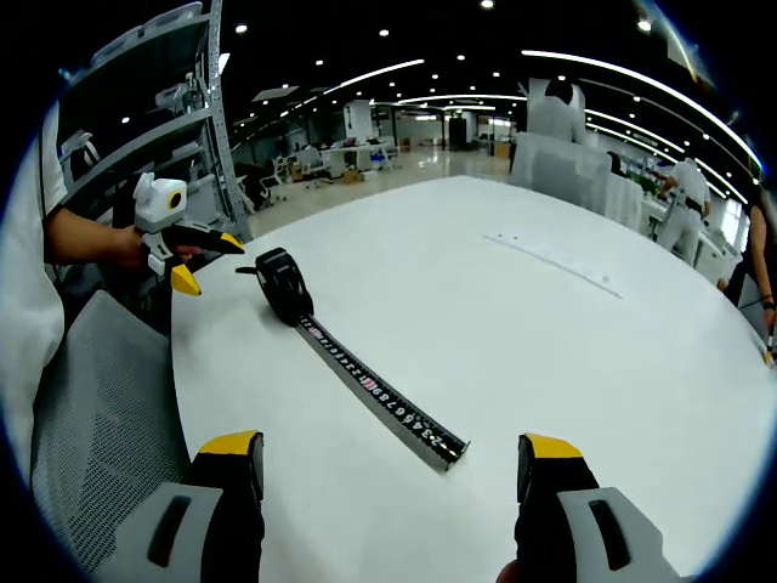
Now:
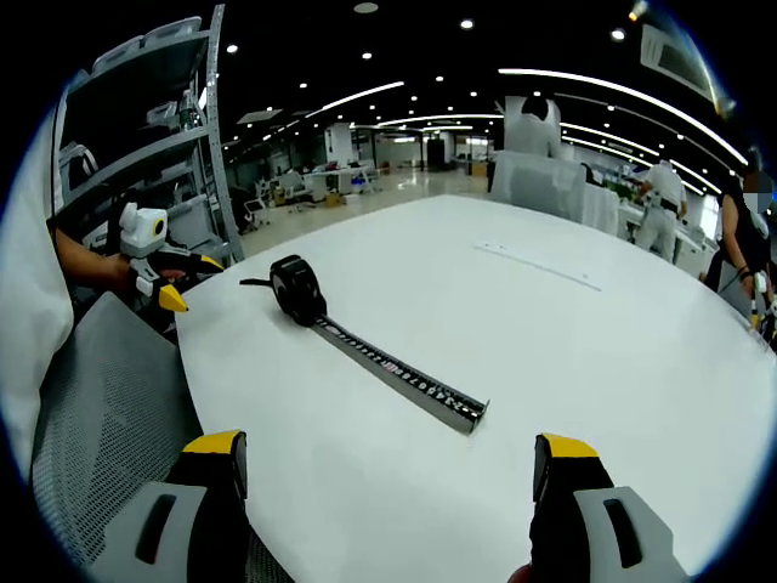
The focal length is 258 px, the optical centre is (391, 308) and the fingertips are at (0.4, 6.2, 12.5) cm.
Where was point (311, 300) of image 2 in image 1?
[295, 298]
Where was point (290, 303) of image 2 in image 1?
[274, 300]
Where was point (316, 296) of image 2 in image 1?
[301, 294]
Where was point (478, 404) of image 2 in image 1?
[458, 442]
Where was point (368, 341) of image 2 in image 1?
[349, 350]
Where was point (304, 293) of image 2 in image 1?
[285, 292]
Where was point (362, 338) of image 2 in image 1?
[344, 345]
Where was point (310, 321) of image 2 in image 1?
[294, 320]
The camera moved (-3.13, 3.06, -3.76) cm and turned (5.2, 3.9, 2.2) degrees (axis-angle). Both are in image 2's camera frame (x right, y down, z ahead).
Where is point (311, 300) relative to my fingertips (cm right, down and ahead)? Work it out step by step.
In image 1: (295, 298)
Lens distortion: small
With the camera's turn undone = (295, 298) rotated by (-5.2, -3.9, -2.2) degrees = (274, 326)
Parallax in x = 274 - 311 = -37 px
Pixels from centre = 274 - 391 = -117 px
Depth = (focal length * move right - pixels from centre * move ahead) / parallax = (258 * (-3.13) - (-117) * (-3.76)) / (-37) = (-807.54 - 439.92) / (-37) = -1247.46 / (-37) = 33.7 cm
Right of the camera ≈ -10.9 cm
Down from the camera ≈ -1.0 cm
Offset = (right, down, depth) - fingertips = (-10.9, -1.0, 33.7) - (0.4, 6.2, 12.5) = (-11.3, -7.2, 21.2) cm
Would the fingertips close on that exact spot? no
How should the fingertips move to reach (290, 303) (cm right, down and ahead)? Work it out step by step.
In image 1: (274, 300)
Lens distortion: small
With the camera's turn undone = (274, 300) rotated by (-5.2, -3.9, -2.2) degrees = (252, 329)
Parallax in x = 252 - 290 = -38 px
Pixels from centre = 252 - 391 = -139 px
Depth = (focal length * move right - pixels from centre * move ahead) / parallax = (258 * (-3.13) - (-139) * (-3.76)) / (-38) = (-807.54 - 522.64) / (-38) = -1330.18 / (-38) = 35.0 cm
Right of the camera ≈ -14.5 cm
Down from the camera ≈ -0.7 cm
Offset = (right, down, depth) - fingertips = (-14.5, -0.7, 35.0) - (0.4, 6.2, 12.5) = (-14.9, -6.9, 22.5) cm
Would the fingertips close on that exact spot? no
